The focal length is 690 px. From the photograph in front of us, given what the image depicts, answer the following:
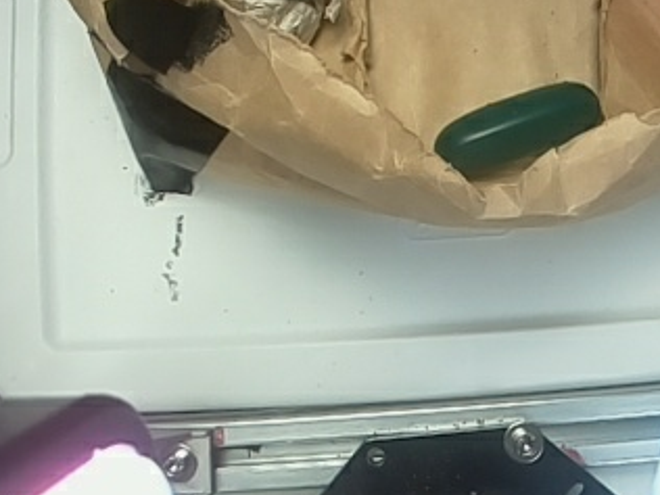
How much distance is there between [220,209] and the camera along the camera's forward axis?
30.2 centimetres

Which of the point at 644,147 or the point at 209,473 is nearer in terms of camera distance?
the point at 644,147

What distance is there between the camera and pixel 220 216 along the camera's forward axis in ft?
0.990

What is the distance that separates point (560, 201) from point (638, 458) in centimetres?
17.0

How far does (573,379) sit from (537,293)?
3.9 cm

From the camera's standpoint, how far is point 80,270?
1.005ft

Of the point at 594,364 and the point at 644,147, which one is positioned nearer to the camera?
the point at 644,147

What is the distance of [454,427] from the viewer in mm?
292

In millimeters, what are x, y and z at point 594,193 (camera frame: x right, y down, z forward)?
(67, -14, 172)

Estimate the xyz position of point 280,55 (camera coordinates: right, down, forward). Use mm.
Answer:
(-13, -50, 178)

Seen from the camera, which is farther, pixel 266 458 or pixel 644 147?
pixel 266 458

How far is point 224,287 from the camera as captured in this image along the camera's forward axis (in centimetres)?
30.2

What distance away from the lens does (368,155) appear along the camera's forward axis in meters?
0.173

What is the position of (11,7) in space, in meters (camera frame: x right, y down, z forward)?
(-0.145, -0.108, 0.310)

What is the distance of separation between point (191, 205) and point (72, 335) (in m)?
0.076

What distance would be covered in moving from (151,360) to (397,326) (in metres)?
0.106

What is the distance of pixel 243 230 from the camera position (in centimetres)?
30.1

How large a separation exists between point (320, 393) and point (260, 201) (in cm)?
8.6

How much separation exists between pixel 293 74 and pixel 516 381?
176 millimetres

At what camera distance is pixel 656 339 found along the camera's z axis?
11.28 inches

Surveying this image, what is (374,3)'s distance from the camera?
0.293 meters
